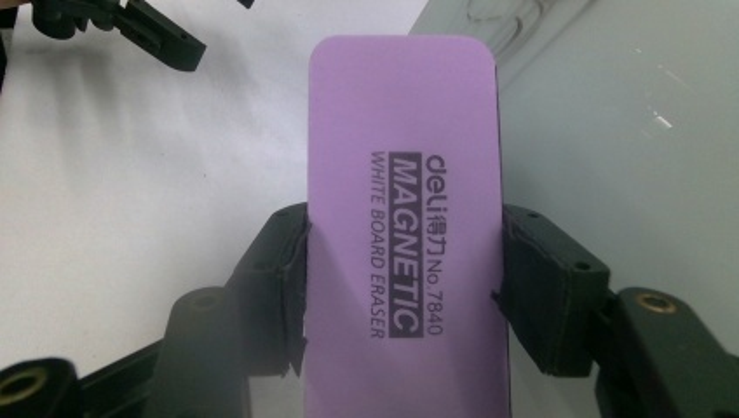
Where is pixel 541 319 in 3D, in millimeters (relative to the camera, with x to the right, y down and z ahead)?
(33, 21, 73)

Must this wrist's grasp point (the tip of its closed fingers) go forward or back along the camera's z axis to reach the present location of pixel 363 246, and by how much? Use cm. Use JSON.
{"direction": "back", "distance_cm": 2.9}

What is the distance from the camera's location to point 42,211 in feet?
0.686

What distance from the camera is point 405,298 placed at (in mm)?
81

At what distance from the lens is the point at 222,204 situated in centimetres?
22.9

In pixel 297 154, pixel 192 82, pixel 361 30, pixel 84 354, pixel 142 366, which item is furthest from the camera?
pixel 361 30

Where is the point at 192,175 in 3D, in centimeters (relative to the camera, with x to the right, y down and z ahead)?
(-11.1, -2.1, 23.8)

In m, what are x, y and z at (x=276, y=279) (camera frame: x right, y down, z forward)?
(-0.016, 0.012, 0.066)

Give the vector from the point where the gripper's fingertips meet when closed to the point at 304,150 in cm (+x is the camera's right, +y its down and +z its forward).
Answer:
(-5.4, -4.7, 15.2)

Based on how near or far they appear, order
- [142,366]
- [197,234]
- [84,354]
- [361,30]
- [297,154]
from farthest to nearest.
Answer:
[361,30] > [297,154] > [197,234] > [84,354] > [142,366]

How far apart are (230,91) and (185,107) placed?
1.40 inches

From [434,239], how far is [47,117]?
288mm

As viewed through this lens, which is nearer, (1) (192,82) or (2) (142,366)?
(2) (142,366)

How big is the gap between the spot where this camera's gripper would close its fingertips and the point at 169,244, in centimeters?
15.4

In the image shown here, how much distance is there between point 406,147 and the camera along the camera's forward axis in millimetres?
86

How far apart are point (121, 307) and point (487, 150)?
0.190 m

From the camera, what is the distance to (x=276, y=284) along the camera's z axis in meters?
0.067

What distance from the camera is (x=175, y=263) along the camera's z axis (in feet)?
0.666

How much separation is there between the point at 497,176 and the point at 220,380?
0.068 metres

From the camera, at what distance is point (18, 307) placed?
0.179 meters

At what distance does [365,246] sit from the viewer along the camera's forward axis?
8.3 cm

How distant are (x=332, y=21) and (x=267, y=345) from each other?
1.192 feet

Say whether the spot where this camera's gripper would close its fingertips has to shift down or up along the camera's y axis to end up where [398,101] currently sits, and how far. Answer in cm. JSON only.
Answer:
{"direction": "up", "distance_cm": 3.1}

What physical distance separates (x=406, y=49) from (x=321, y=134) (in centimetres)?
2.8

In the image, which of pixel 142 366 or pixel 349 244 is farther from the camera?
pixel 349 244

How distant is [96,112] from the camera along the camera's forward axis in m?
0.257

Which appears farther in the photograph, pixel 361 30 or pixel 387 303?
pixel 361 30
